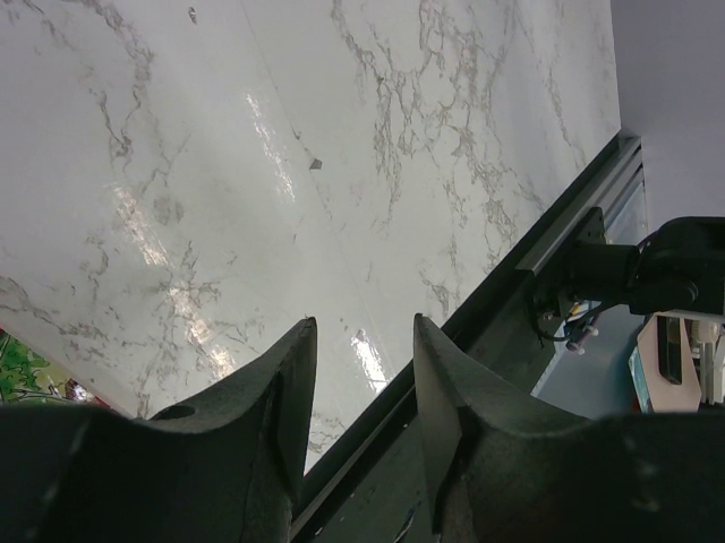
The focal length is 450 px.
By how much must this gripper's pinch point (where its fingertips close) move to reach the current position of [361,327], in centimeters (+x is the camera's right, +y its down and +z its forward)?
(-0.3, 1.6, 13.2)

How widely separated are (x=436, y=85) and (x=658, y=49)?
452mm

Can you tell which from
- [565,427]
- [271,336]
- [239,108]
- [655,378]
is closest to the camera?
[565,427]

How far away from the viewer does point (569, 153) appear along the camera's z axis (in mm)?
484

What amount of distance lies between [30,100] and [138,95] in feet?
0.122

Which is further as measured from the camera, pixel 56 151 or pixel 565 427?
pixel 56 151

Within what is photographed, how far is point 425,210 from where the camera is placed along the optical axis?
0.316m

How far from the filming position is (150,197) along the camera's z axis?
0.610 feet

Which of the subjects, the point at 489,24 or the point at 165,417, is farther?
the point at 489,24

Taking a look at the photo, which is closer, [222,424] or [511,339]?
[222,424]

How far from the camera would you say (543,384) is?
475 mm

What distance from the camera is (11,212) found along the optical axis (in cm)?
15.4

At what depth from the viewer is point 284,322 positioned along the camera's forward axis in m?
0.239

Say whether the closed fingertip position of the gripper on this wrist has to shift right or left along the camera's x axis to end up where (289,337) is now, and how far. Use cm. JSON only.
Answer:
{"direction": "left", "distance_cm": 2.0}

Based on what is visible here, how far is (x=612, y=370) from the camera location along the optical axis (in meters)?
0.631

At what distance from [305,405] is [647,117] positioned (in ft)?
2.357

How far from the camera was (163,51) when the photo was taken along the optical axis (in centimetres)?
18.5

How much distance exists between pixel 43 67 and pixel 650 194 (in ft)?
2.562

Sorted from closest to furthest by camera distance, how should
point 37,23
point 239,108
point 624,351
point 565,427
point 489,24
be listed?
point 565,427, point 37,23, point 239,108, point 489,24, point 624,351

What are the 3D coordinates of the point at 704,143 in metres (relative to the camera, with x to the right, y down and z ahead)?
(0.469, -0.182, 0.614)

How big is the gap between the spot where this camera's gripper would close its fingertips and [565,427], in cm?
9.2

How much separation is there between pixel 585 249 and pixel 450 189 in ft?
0.734

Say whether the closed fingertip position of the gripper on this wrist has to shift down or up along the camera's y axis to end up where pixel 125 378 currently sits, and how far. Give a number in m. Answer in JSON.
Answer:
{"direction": "down", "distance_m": 0.026}

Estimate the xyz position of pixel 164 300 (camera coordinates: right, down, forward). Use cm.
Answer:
(-8.9, 1.2, 19.4)

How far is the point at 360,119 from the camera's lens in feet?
0.870

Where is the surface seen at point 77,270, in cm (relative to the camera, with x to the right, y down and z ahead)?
(-11.2, -0.1, 16.9)
